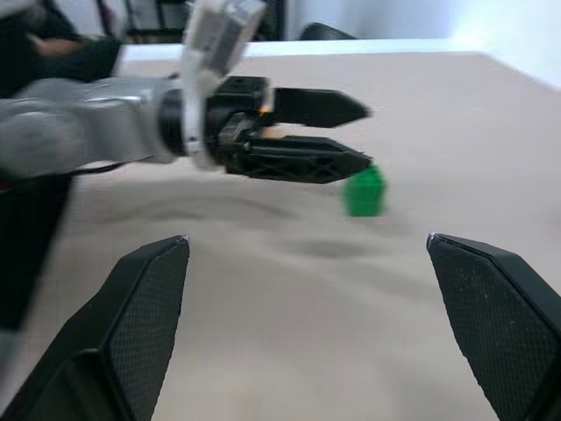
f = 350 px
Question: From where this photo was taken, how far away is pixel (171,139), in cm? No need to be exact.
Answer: 24 cm

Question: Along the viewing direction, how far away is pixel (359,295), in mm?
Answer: 247 mm

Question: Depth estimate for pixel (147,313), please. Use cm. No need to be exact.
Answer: 7 cm

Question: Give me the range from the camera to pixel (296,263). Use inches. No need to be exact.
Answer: 11 in

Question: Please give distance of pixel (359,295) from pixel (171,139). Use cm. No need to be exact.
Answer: 17 cm

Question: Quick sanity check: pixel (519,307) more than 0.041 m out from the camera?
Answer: yep

